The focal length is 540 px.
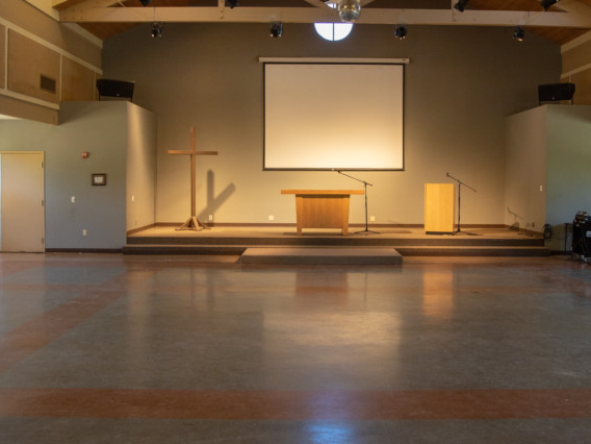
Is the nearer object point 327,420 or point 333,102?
point 327,420

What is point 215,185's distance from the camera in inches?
492

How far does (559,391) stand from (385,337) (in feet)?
5.32

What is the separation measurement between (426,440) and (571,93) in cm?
1018

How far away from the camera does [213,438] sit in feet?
9.99

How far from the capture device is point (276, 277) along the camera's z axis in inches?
312

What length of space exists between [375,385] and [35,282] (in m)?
5.68

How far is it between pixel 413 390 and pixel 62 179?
359 inches

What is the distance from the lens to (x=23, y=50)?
9.25m

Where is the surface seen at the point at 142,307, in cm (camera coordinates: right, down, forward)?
(-170, 95, 616)

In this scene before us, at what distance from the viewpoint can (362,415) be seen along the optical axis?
3.31 meters

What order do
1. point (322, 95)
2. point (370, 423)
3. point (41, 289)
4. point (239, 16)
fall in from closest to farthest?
point (370, 423)
point (41, 289)
point (239, 16)
point (322, 95)

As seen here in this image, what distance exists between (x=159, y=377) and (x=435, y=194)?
8.03m

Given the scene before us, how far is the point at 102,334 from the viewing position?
16.8ft

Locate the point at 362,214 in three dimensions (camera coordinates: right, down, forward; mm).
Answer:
(1552, -189, 12415)

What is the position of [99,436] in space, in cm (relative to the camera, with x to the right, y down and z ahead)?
(-108, 117, 309)

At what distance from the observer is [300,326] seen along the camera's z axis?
529 cm

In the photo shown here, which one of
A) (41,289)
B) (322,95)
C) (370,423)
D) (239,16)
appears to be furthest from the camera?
(322,95)

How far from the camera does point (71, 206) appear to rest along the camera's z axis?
10820 millimetres

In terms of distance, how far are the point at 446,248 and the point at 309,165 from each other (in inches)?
148

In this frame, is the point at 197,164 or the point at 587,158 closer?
the point at 587,158

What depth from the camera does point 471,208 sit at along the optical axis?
12429mm
